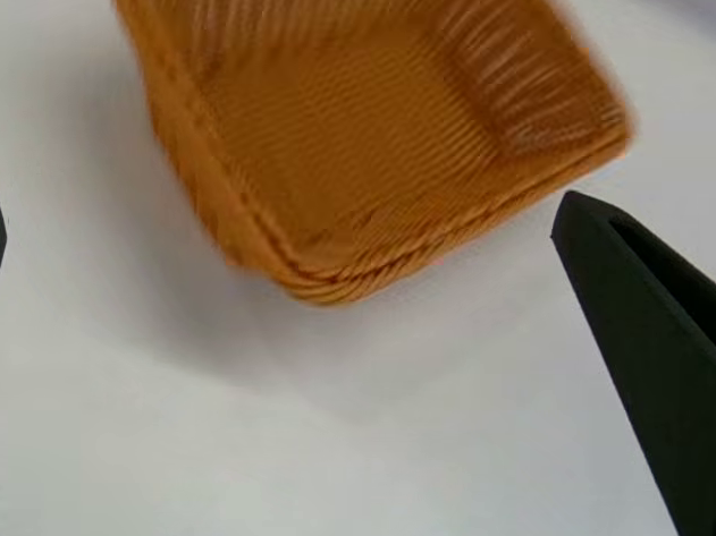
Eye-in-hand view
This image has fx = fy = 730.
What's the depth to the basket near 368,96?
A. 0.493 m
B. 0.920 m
A. 0.493 m
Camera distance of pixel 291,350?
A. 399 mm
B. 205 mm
A. 399 mm
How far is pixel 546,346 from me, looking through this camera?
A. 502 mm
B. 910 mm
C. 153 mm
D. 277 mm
A. 502 mm
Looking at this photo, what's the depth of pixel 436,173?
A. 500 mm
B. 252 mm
A. 500 mm
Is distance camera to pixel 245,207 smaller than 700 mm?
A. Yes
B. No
A. Yes
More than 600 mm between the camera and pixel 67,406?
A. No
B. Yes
A. No
